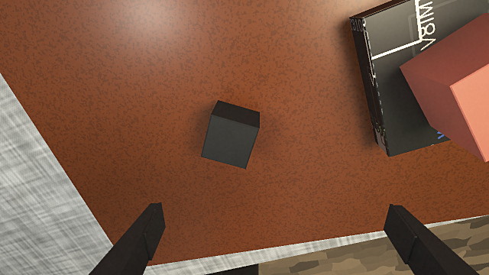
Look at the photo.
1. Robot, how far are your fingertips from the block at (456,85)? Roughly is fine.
12 centimetres.
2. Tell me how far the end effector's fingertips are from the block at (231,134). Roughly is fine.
10 centimetres.
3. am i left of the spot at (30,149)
No.
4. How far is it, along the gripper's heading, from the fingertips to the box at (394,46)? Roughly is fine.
10 centimetres.
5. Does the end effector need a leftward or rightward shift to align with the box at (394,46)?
Right.
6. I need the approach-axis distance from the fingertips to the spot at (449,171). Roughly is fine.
13 centimetres.
